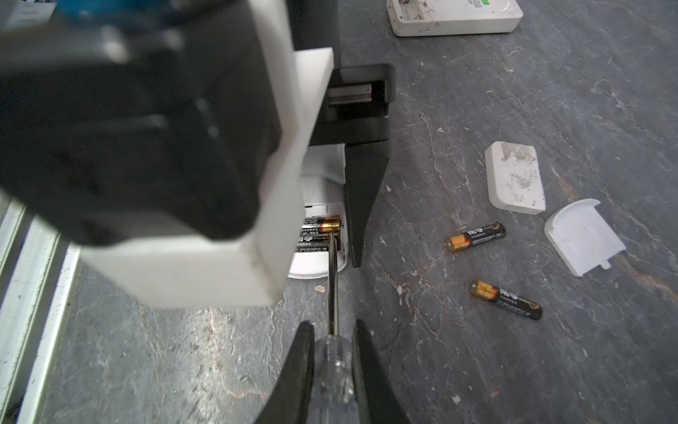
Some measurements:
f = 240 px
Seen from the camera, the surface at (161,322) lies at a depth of 15.0 cm.
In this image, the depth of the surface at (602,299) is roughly 16.7 cm.
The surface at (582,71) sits 24.8 cm from the camera.
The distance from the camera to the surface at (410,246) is 17.5 cm.
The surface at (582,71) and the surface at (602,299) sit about 22.0 cm from each other.
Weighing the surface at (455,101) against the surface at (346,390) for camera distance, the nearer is the surface at (346,390).
